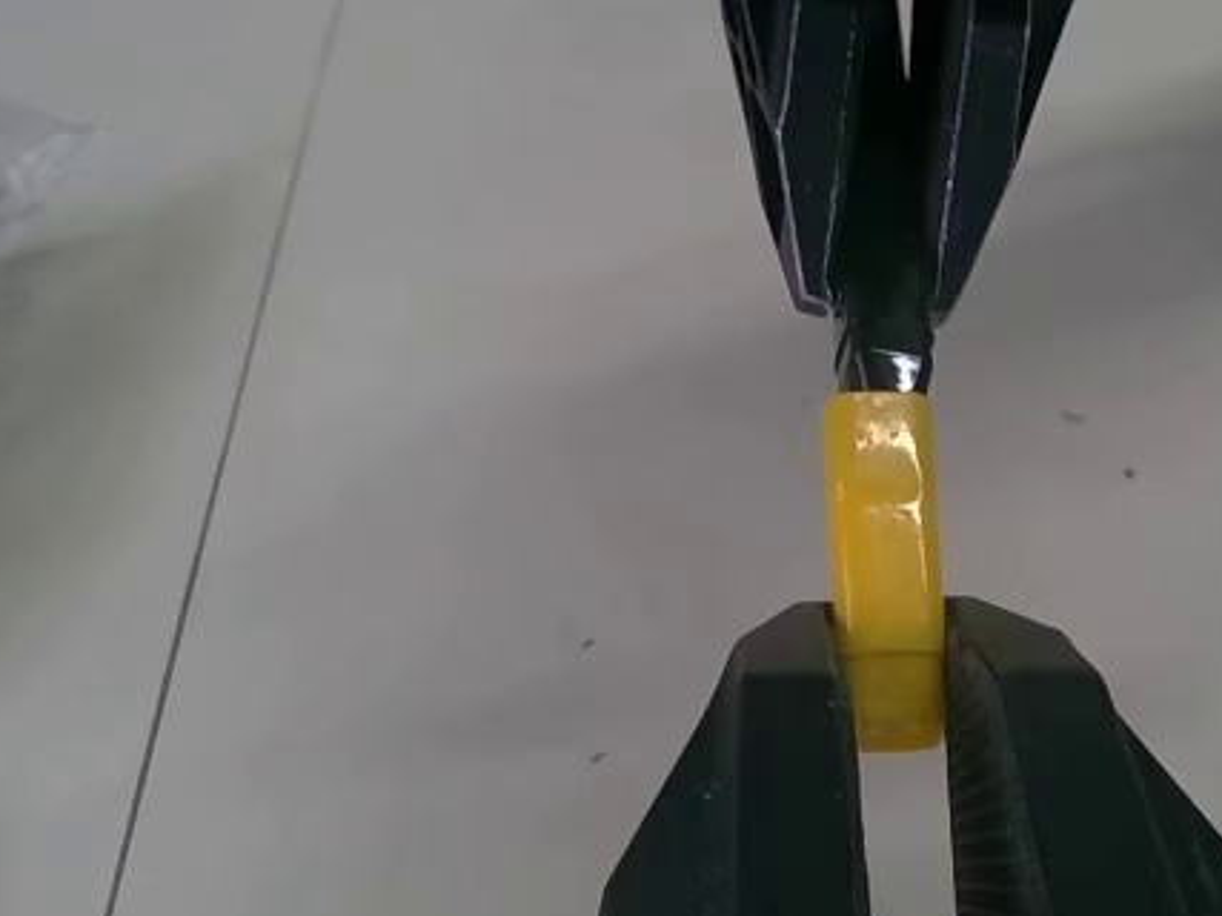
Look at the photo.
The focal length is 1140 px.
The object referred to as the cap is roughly 3.4 cm long.
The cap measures 1.0 cm across.
